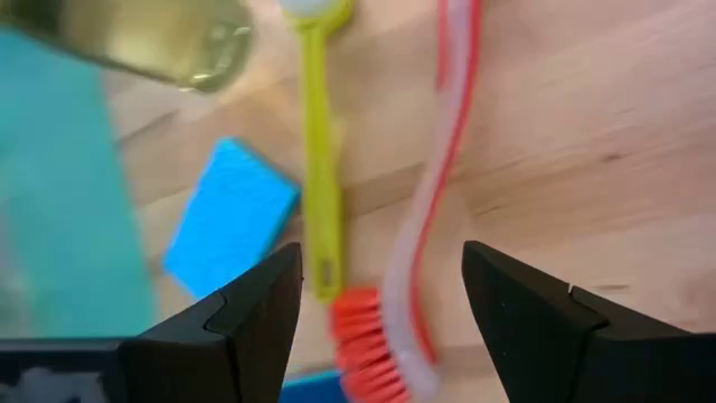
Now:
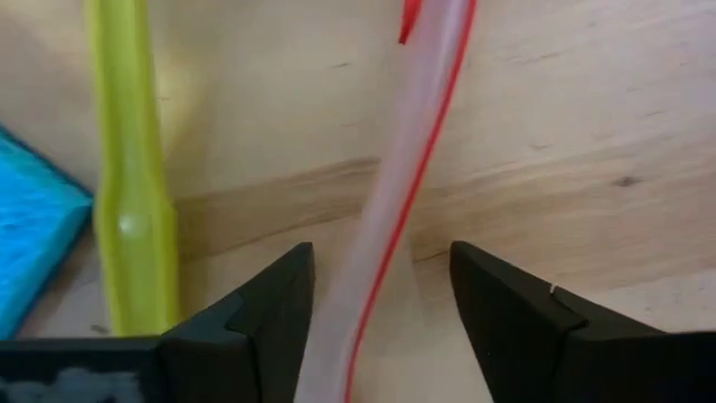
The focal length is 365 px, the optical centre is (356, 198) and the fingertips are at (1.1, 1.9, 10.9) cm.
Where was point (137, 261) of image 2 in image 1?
[322, 222]
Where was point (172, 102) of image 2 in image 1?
[337, 136]
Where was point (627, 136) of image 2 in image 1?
[607, 128]
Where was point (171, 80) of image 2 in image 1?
[336, 125]
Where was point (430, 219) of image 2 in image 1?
[479, 190]
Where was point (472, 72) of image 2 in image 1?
[497, 100]
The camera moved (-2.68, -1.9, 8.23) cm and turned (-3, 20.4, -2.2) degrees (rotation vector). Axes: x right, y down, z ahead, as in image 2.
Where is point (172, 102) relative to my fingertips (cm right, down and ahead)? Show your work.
Same point in image 1: (337, 136)
Lens distortion: small
With the camera's turn undone = (337, 136) rotated by (3, -20.4, 2.2) degrees = (200, 106)
Parallax in x = 200 - 172 = 28 px
Pixels from centre = 200 - 356 = -156 px
Depth = (focal length · move right - pixels from centre · move ahead) / parallax = (365 · (-2.68) - (-156) · 8.23) / 28 = (-978.2 - (-1283.88)) / 28 = 305.68 / 28 = 10.9 cm
Right of the camera = (x - centre x) · depth / focal length = (172 - 356) · 10.9 / 365 = -5.5 cm
Down from the camera = (y - centre y) · depth / focal length = (102 - 198) · 10.9 / 365 = -2.9 cm
From the fingertips = (right, down, depth) - fingertips = (-5.5, -2.9, 10.9) - (1.1, 1.9, 10.9) = (-6.6, -4.8, 0.0) cm
Between the fingers? no
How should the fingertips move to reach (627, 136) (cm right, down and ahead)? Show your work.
Same point in image 1: (607, 128)
Lens distortion: small
With the camera's turn undone = (607, 128) rotated by (3, -20.4, 2.2) degrees = (452, 126)
Parallax in x = 452 - 627 = -175 px
Pixels from centre = 452 - 356 = 96 px
Depth = (focal length · move right - pixels from centre · move ahead) / parallax = (365 · (-2.68) - 96 · 8.23) / (-175) = (-978.2 - 790.08) / (-175) = -1768.28 / (-175) = 10.1 cm
Right of the camera = (x - centre x) · depth / focal length = (627 - 356) · 10.1 / 365 = 7.5 cm
Down from the camera = (y - centre y) · depth / focal length = (136 - 198) · 10.1 / 365 = -1.7 cm
From the fingertips = (right, down, depth) - fingertips = (7.5, -1.7, 10.1) - (1.1, 1.9, 10.9) = (6.4, -3.6, -0.8) cm
Between the fingers? no
